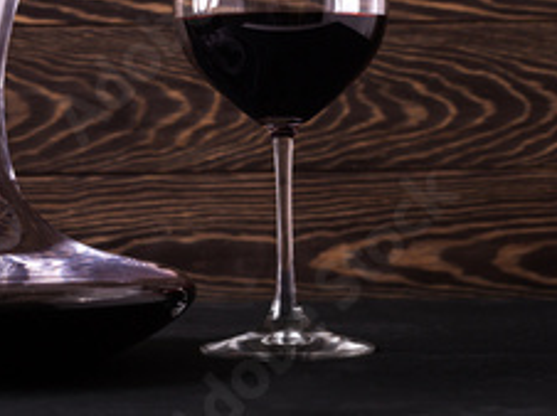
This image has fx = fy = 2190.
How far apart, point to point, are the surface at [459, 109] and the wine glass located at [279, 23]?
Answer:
Around 45.6 centimeters.
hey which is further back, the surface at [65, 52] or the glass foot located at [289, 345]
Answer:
the surface at [65, 52]
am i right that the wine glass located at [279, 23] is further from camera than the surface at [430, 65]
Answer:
no
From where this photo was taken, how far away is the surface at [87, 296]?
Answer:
The depth is 93.0 centimeters.
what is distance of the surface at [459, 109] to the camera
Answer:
Roughly 144.5 centimeters.
